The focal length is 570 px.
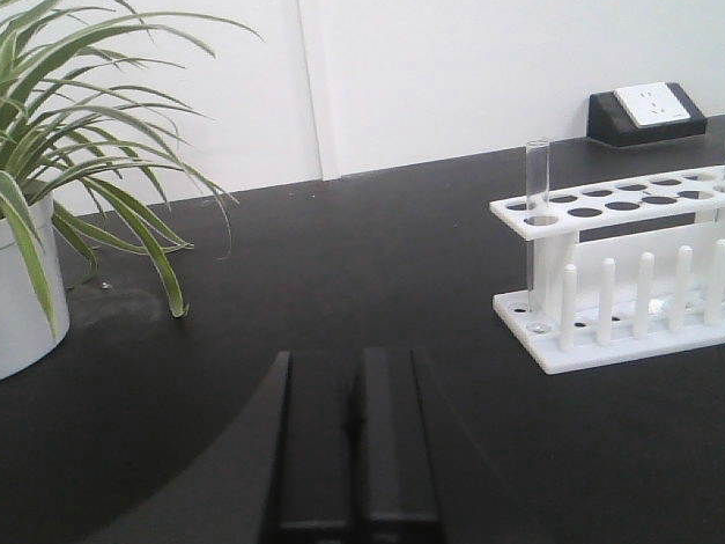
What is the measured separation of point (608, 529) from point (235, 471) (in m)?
0.269

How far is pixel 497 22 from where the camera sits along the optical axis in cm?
85.0

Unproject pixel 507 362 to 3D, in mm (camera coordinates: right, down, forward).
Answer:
(104, 65, 417)

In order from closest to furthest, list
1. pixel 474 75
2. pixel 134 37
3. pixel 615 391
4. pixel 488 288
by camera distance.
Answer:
pixel 615 391 → pixel 488 288 → pixel 134 37 → pixel 474 75

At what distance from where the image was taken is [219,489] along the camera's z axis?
73 mm

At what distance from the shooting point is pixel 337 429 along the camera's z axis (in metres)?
0.092

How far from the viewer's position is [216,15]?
770 mm

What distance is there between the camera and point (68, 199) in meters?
0.836

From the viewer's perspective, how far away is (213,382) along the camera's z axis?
43.2 cm

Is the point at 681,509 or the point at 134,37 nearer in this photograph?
the point at 681,509

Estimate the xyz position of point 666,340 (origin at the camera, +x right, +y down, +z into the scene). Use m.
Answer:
(0.214, 0.048, 0.413)

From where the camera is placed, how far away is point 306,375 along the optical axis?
0.348ft

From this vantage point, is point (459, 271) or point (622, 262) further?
point (459, 271)

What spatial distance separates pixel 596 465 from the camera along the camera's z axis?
1.061 feet

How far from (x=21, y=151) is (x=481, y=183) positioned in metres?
0.558

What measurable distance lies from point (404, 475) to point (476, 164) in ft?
2.748

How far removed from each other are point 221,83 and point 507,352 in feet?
1.938

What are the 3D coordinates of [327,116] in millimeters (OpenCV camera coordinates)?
(-53, -236, 855)

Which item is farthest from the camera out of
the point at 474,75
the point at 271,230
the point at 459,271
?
the point at 474,75

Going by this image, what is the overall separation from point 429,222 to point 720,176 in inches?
11.89

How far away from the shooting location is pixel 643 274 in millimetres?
406

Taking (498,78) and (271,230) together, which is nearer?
(271,230)

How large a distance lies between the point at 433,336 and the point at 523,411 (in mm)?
107
